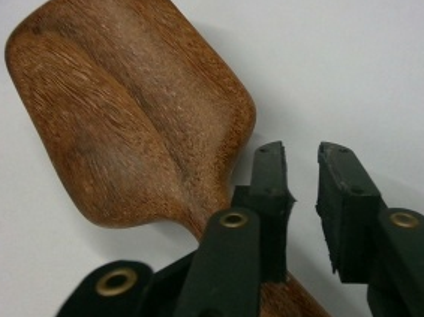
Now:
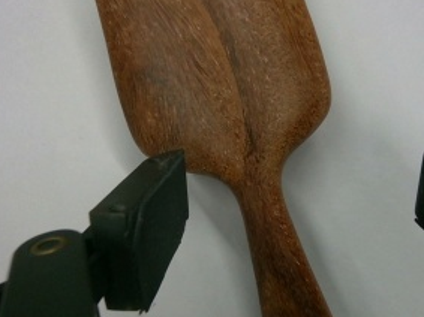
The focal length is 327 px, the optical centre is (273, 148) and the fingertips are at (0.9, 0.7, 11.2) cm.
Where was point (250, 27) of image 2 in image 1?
[153, 74]
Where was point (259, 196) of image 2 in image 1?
[206, 218]
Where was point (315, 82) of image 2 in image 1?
[229, 95]
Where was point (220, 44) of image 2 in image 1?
[130, 97]
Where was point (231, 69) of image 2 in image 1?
[144, 114]
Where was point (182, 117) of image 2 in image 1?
[113, 173]
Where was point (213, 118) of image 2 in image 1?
[140, 162]
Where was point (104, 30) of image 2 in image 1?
[37, 131]
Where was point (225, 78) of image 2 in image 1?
[141, 123]
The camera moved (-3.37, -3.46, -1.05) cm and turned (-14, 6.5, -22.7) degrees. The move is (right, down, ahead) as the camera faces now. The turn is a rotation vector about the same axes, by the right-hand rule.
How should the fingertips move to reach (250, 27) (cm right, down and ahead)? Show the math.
Match in image 1: (153, 74)
Lens distortion: small
With the camera's turn undone = (153, 74) rotated by (14, -6.5, 22.7) degrees = (155, -78)
Shift in y = -78 − 27 = -105 px
Pixels from centre = -78 − 148 = -226 px
Depth = (focal length × move down − pixels from centre × move ahead) / shift = (327 × (-3.46) − (-226) × (-1.05)) / (-105) = (-1131.42 − 237.3) / (-105) = -1368.72 / (-105) = 13.0 cm
Right of the camera = (x − centre x) × depth / focal length = (250 − 273) × 13.0 / 327 = -0.9 cm
Down from the camera = (y − centre y) × depth / focal length = (27 − 148) × 13.0 / 327 = -4.8 cm
Offset = (right, down, depth) − fingertips = (-0.9, -4.8, 13.0) − (0.9, 0.7, 11.2) = (-1.8, -5.5, 1.8) cm
Between the fingers? no
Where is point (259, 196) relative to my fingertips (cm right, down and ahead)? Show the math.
Match in image 1: (206, 218)
Lens distortion: small
With the camera's turn undone = (206, 218) rotated by (14, -6.5, 22.7) degrees = (161, 101)
Shift in x = 161 − 259 = -98 px
Pixels from centre = 161 − 273 = -112 px
Depth = (focal length × move right − pixels from centre × move ahead) / shift = (327 × (-3.37) − (-112) × (-1.05)) / (-98) = (-1101.99 − 117.6) / (-98) = -1219.59 / (-98) = 12.4 cm
Right of the camera = (x − centre x) × depth / focal length = (259 − 273) × 12.4 / 327 = -0.5 cm
Down from the camera = (y − centre y) × depth / focal length = (196 − 148) × 12.4 / 327 = 1.8 cm
Offset = (right, down, depth) − fingertips = (-0.5, 1.8, 12.4) − (0.9, 0.7, 11.2) = (-1.4, 1.1, 1.2) cm
Between the fingers? maybe
